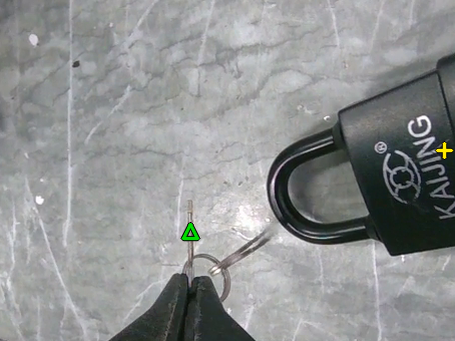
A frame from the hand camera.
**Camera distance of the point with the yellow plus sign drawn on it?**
12.1cm

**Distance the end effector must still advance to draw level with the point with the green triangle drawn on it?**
5.7cm

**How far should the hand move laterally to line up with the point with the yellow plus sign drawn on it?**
right by 7.1cm

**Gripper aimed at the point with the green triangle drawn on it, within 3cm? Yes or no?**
no

